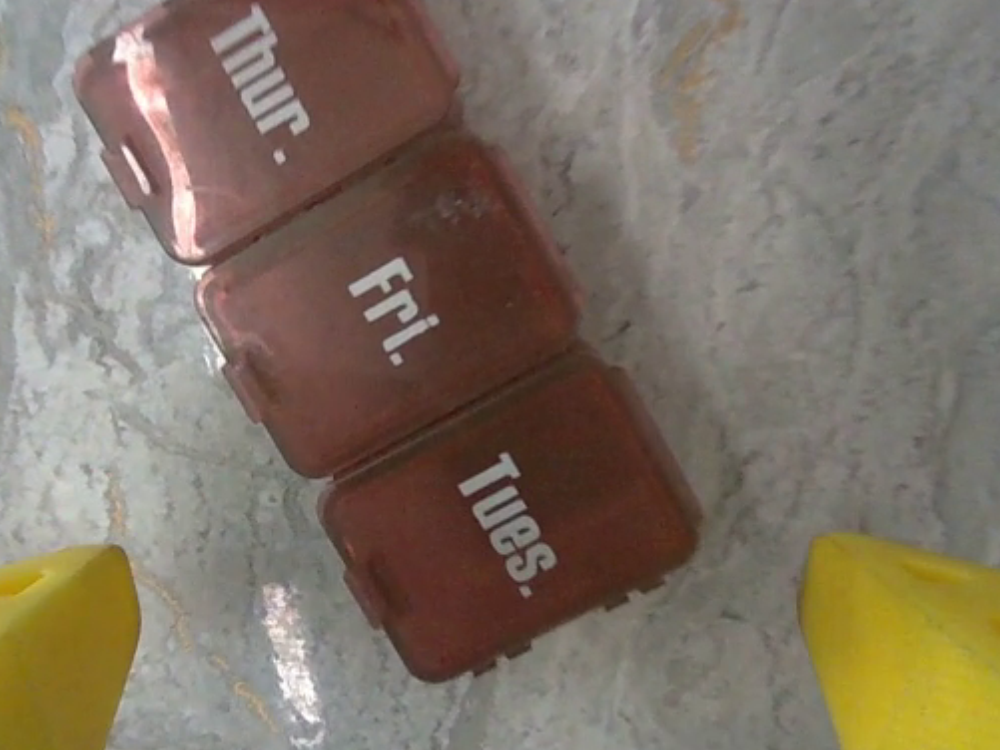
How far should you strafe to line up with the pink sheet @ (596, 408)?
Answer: not in view
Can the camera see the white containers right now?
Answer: no
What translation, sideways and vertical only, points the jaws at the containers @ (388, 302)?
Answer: 1.0 centimeters left, 2.9 centimeters up
